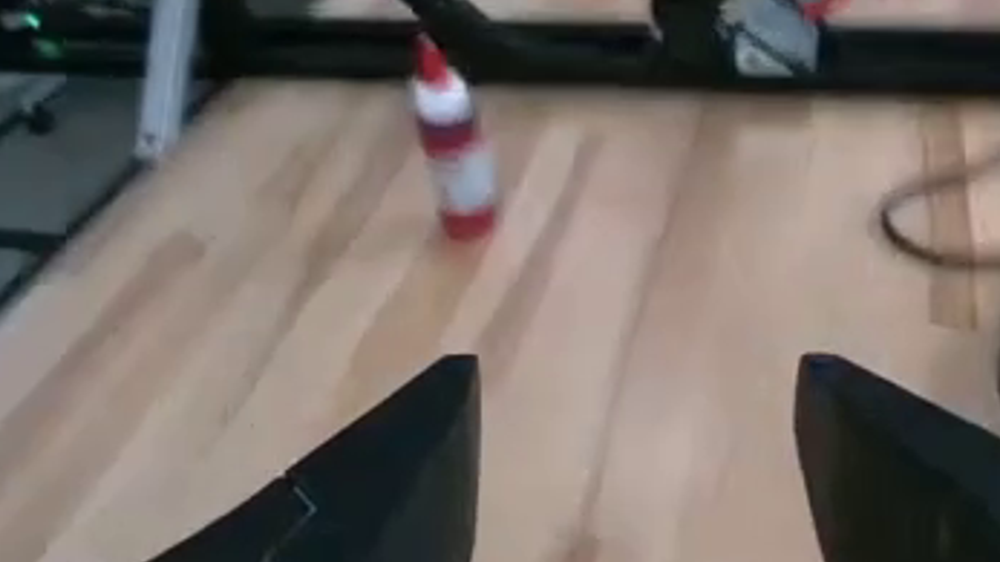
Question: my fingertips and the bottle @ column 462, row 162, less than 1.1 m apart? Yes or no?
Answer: yes

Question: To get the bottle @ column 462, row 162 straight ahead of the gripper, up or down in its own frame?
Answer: down

